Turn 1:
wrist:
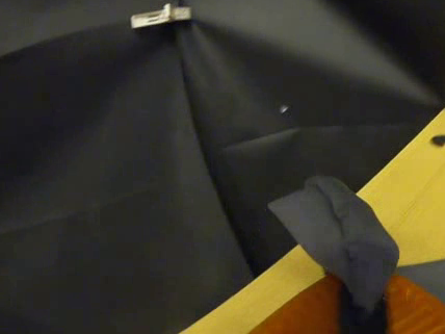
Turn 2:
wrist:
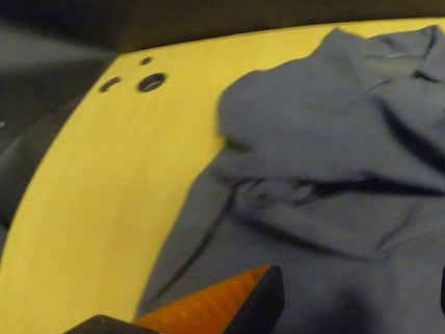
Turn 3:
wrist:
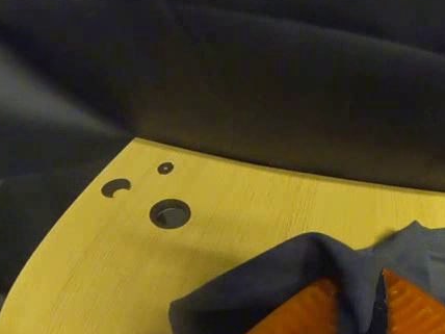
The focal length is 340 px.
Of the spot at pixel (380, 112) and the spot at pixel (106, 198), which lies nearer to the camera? spot at pixel (380, 112)
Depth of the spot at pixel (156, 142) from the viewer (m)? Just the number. 0.515
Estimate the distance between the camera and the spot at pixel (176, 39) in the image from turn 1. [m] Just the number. 0.538
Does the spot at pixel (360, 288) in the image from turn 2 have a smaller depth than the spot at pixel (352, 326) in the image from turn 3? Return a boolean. false
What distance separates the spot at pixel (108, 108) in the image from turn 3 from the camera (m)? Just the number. 0.475
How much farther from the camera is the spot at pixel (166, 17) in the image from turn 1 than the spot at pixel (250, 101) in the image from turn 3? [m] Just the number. 0.150
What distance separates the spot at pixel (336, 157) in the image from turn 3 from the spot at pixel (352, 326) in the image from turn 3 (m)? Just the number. 0.327
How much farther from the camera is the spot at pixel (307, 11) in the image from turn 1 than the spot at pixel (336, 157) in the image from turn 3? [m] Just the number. 0.111
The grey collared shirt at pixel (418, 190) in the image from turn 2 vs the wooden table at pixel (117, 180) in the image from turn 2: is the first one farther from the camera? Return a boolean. false
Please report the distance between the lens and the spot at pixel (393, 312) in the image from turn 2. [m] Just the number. 0.190
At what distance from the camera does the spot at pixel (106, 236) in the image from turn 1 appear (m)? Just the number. 0.593
